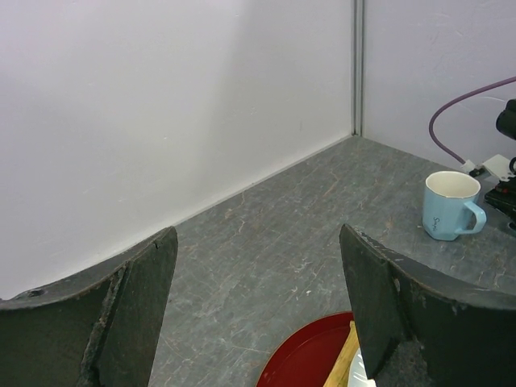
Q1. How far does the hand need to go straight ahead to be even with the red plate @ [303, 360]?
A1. 21 mm.

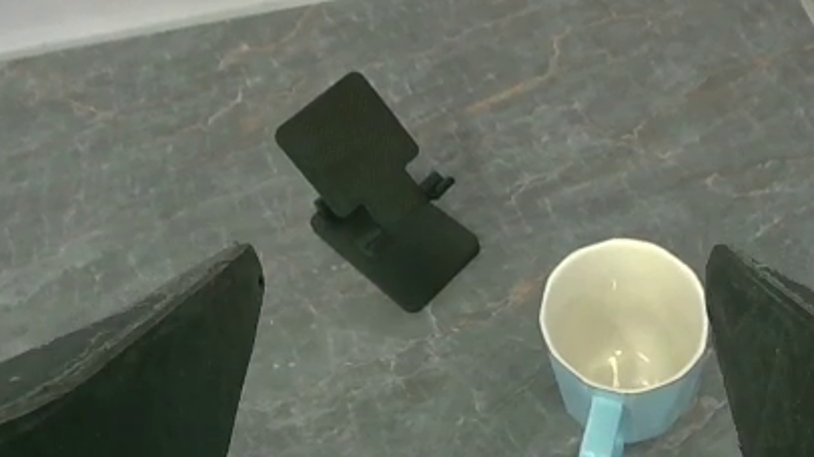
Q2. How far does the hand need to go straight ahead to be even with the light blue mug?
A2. 127 mm.

